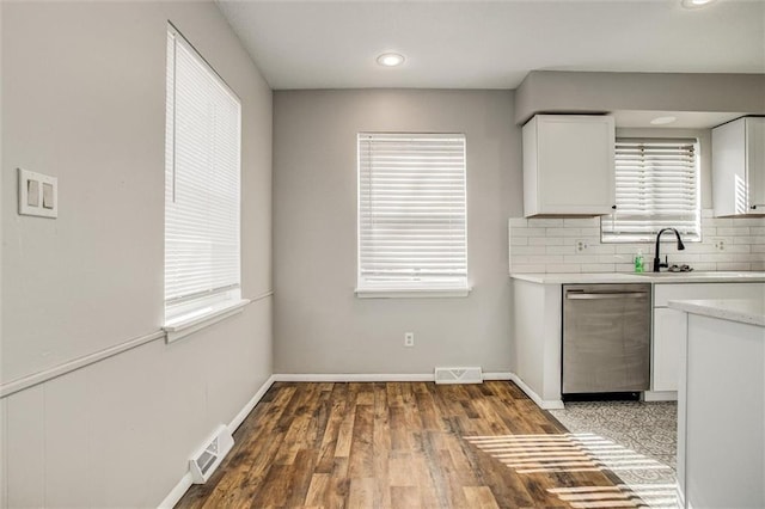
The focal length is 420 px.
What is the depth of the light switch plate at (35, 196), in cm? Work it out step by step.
Edges: (36, 172), (36, 216)
True size ≈ 11.8 cm
Size in the image = 216 - 172 = 44 px
Distance = focal length × true size / size in the image = 420 × 11.8 / 44 = 112.6 cm
